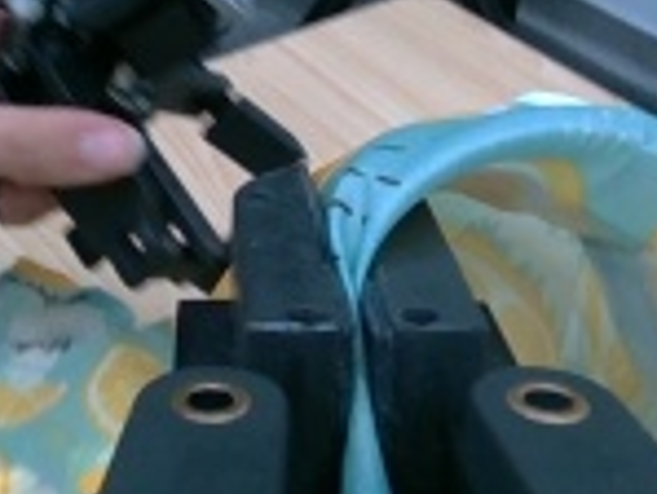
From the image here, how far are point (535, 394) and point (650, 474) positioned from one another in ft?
0.04

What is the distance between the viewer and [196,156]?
0.56m

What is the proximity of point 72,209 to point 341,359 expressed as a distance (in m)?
0.24

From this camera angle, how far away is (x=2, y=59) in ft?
1.00

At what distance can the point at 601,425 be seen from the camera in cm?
6.9

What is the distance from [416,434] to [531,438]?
16mm

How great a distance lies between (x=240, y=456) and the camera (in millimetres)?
65

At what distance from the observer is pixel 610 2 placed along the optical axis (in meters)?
1.70

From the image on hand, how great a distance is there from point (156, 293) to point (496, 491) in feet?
1.36

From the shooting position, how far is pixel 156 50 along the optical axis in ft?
1.02

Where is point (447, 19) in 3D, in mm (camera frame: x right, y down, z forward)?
(84, -163, 686)

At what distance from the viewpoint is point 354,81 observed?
0.62 meters

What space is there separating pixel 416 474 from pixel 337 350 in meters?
0.01

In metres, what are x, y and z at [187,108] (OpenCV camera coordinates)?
(-0.053, -0.052, 0.353)

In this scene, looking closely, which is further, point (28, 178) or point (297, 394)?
point (28, 178)

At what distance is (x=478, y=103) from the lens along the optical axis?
23.92 inches

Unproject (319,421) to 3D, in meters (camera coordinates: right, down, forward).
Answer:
(-0.001, 0.014, 0.081)

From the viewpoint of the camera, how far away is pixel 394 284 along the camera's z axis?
0.286 ft

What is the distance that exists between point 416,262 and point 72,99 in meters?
0.24
